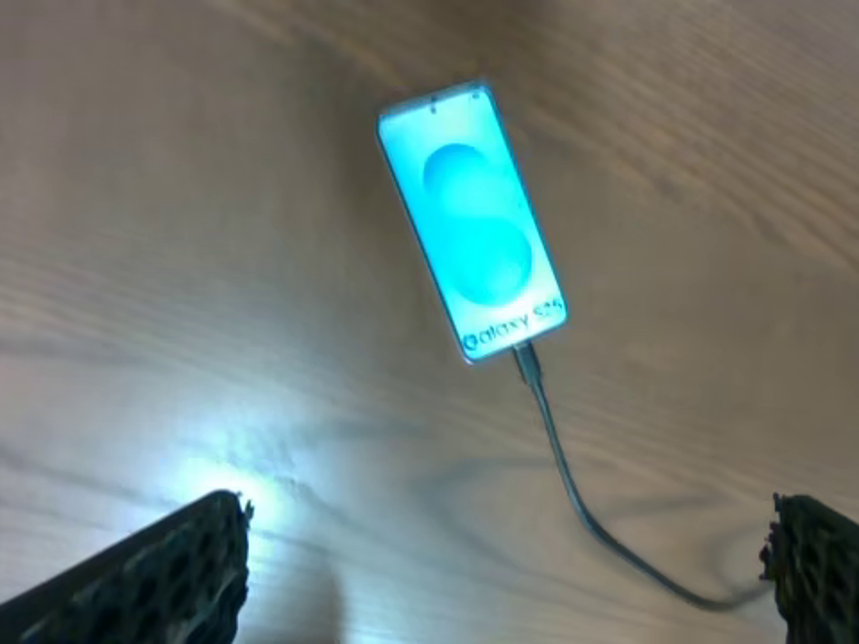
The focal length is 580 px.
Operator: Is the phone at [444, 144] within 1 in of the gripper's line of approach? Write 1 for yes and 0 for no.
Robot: 0
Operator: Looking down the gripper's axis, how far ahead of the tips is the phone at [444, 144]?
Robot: Approx. 10.3 in
